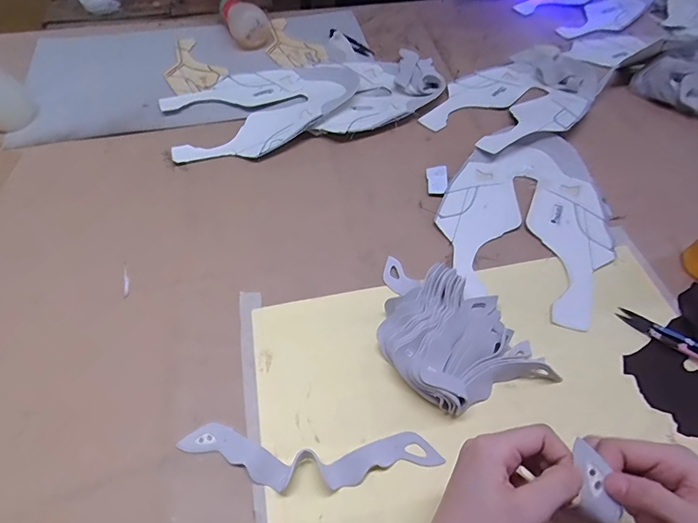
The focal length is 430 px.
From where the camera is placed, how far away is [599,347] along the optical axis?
43.0cm

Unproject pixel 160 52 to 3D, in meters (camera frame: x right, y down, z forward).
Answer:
(-0.318, -0.354, 0.728)

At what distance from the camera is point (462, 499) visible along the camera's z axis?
26.9 centimetres

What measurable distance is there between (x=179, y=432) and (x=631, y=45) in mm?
923

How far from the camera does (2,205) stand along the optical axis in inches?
20.94

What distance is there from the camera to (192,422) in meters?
0.391

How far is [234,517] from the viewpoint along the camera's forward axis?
1.141ft

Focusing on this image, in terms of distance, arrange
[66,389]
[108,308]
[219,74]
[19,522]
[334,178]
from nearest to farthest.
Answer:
[19,522], [66,389], [108,308], [334,178], [219,74]

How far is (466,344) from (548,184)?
27.5cm

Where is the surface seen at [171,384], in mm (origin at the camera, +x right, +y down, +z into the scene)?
(-170, 118, 412)

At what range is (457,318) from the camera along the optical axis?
42.1 centimetres

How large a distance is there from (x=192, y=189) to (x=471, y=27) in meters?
0.592

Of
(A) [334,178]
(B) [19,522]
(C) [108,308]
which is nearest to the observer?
(B) [19,522]

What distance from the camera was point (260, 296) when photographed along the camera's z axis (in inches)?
18.36

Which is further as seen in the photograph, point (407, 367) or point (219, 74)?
point (219, 74)

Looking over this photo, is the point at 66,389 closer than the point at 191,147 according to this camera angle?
Yes

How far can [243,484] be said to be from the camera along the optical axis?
1.182 feet

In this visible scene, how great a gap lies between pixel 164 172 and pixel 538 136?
0.505 meters

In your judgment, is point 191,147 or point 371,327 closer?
point 371,327

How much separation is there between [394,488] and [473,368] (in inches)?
4.91

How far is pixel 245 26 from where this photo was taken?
721mm

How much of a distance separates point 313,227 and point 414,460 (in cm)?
28.1

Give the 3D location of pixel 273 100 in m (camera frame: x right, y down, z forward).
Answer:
(-0.116, -0.249, 0.665)
